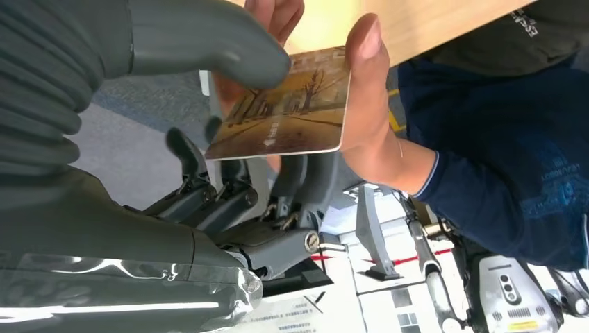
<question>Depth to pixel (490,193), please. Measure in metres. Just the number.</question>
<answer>0.363</answer>
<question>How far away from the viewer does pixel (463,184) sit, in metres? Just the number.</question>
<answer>0.354</answer>
